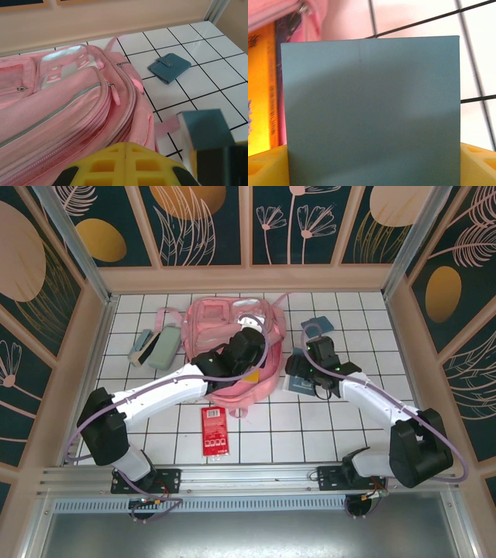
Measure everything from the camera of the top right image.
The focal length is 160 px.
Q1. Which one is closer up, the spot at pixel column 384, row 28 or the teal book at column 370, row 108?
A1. The teal book at column 370, row 108, it seems.

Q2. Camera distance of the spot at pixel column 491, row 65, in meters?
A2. It's about 0.161 m away.

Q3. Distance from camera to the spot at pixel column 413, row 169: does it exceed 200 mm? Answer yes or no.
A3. no

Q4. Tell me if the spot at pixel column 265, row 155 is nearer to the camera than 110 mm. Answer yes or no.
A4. yes

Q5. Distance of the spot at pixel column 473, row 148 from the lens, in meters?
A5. About 0.079 m from the camera.

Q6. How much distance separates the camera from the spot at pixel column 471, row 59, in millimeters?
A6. Around 167 mm.

